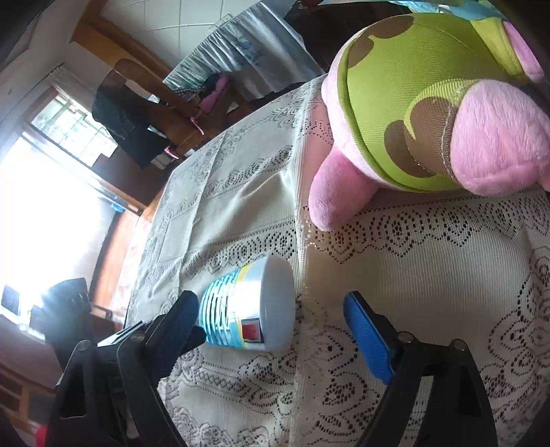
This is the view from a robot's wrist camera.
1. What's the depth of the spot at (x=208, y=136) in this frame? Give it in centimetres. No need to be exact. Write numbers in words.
ninety-six centimetres
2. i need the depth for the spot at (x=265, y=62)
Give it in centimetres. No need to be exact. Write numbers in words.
eighty-seven centimetres
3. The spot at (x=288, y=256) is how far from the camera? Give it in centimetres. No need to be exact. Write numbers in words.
nineteen centimetres
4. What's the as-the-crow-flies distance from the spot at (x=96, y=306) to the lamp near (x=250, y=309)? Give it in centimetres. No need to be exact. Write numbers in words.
two hundred sixty-nine centimetres
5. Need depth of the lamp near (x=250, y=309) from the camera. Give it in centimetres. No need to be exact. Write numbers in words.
twelve centimetres
